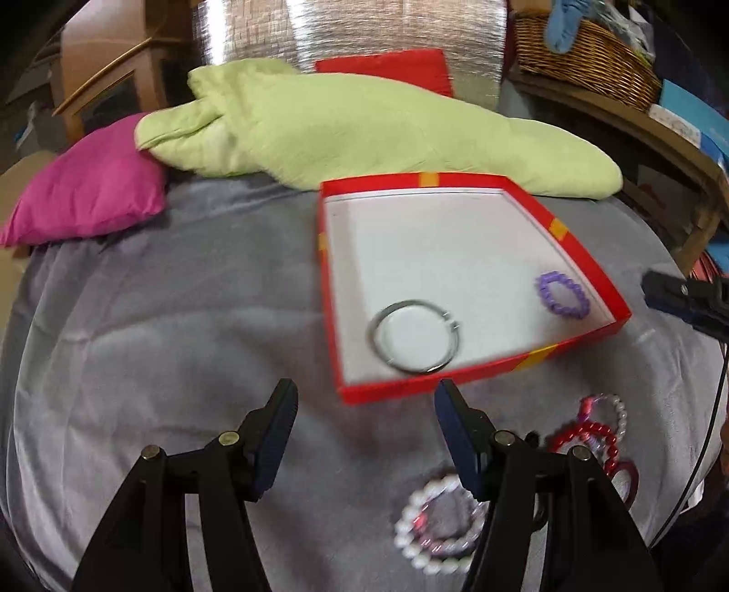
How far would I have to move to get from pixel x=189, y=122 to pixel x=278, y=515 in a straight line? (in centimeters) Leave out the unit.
46.5
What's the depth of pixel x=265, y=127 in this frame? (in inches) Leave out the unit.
11.0
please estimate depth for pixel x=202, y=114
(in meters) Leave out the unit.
0.276
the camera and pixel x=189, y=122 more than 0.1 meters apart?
Yes.
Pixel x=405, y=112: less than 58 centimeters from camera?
Yes.
